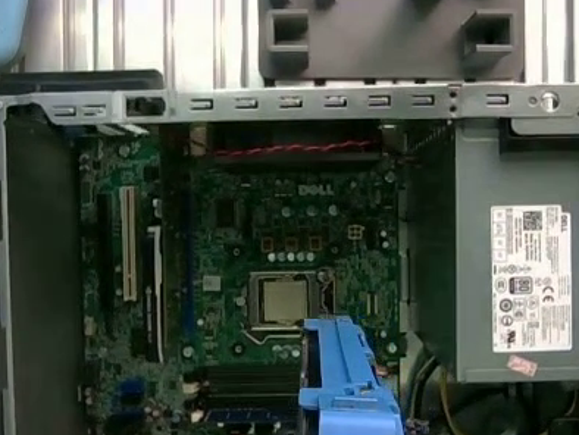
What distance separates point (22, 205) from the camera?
~32.3cm.
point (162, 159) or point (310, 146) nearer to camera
Point (310, 146).
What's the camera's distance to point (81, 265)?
~44.9cm.
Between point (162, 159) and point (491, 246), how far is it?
~21.2cm.
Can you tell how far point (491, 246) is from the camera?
~30.2cm.
